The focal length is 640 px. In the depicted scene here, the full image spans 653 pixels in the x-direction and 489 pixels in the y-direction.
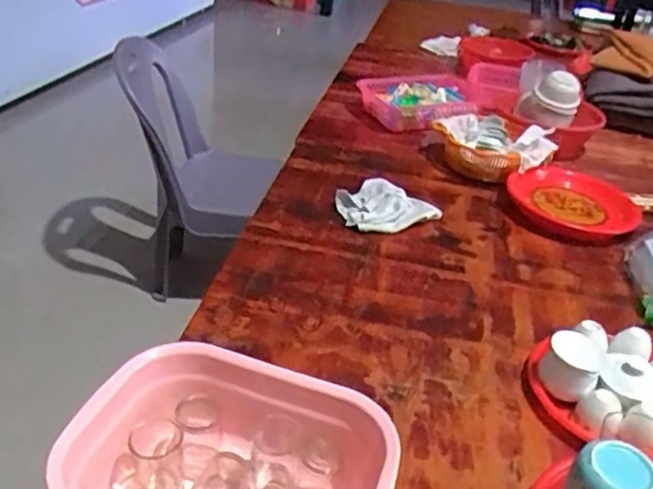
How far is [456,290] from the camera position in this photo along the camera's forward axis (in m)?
1.070

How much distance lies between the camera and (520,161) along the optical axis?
1339mm

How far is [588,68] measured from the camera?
1893mm

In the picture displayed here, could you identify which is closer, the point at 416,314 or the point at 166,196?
the point at 416,314

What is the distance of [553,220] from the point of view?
4.084 feet

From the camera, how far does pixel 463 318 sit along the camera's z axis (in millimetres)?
997

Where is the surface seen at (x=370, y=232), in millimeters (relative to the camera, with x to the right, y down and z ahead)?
(80, -23, 1174)

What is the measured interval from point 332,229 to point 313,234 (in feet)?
0.132

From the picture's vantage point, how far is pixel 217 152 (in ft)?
6.008

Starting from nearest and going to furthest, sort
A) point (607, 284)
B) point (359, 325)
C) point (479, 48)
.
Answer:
point (359, 325) < point (607, 284) < point (479, 48)

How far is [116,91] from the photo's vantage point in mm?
2301

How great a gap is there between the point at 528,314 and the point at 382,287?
0.234 m

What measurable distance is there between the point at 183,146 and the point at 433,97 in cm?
68.6

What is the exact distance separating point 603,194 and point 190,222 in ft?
3.052

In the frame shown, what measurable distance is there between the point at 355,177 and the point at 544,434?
689mm

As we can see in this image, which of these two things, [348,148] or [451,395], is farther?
[348,148]

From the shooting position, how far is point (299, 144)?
4.748 ft

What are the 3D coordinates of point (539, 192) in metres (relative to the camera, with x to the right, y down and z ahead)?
(0.438, -0.107, 1.321)

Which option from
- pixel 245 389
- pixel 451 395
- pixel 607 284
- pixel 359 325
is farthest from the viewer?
pixel 607 284

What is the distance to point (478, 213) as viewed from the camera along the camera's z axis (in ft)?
4.246

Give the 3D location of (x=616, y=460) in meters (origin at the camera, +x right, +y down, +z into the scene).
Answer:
(0.291, 0.218, 0.645)

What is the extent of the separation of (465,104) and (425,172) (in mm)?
303

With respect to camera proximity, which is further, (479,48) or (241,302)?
(479,48)
